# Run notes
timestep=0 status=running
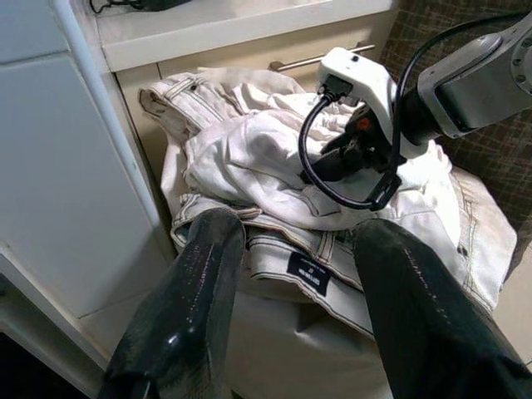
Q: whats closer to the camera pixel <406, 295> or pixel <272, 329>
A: pixel <406, 295>
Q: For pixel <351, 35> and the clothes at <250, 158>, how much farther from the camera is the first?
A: ~12.4 inches
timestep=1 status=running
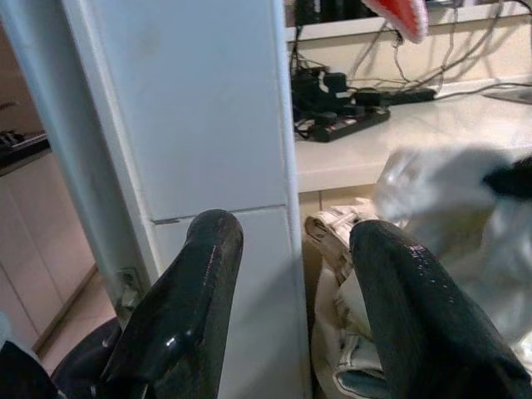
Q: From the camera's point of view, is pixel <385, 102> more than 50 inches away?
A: no
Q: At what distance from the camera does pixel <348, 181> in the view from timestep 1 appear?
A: ~21.9 inches
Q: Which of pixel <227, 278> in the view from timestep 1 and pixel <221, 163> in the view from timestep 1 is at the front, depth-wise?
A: pixel <227, 278> in the view from timestep 1
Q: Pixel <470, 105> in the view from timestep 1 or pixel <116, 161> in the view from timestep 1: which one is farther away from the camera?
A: pixel <470, 105> in the view from timestep 1
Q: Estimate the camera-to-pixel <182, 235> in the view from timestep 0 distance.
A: ~12.2 inches
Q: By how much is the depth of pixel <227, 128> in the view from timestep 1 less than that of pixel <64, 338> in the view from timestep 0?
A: 5.2 inches
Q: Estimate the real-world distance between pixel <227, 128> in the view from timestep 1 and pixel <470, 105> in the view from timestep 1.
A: ~30.0 inches
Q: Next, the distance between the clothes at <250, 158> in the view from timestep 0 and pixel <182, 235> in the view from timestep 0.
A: ~3.7 inches
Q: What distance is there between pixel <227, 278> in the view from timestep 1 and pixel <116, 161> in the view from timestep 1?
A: ~8.7 inches
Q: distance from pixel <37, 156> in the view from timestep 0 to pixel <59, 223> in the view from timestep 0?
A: ~2.8 inches
